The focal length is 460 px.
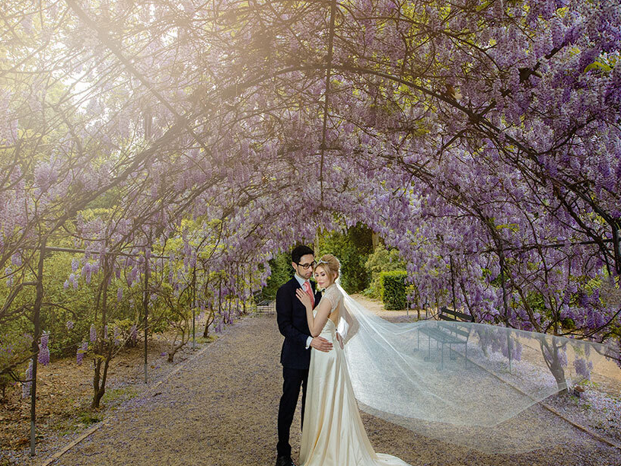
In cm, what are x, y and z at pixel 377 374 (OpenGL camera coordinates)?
(61, -129, -415)

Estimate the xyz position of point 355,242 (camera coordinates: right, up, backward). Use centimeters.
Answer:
(203, -45, -2090)

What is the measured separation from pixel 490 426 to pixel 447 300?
504cm

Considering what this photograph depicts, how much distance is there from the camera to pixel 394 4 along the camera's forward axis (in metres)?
3.39

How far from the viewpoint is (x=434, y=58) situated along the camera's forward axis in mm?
3471

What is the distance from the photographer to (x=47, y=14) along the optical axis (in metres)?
3.13

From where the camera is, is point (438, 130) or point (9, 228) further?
point (438, 130)

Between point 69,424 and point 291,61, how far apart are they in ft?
12.9

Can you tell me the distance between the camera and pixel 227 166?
18.1ft

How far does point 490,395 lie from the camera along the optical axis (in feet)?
11.5

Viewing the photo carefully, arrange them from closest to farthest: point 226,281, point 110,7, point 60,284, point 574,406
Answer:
1. point 110,7
2. point 574,406
3. point 60,284
4. point 226,281

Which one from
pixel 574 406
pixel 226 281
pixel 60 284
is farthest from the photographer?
pixel 226 281

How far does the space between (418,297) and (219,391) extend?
18.1 ft

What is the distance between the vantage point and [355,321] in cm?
355

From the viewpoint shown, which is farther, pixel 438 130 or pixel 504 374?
pixel 438 130

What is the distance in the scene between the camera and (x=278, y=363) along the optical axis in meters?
7.14

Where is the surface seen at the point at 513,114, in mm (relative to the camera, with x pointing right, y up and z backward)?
(1565, 908, -3570)

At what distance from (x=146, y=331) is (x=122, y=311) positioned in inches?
75.8

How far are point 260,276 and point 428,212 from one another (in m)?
7.80

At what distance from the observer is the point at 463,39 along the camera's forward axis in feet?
11.7

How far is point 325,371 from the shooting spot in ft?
10.5

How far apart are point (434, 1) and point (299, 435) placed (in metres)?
3.68

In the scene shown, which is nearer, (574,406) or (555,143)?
(555,143)
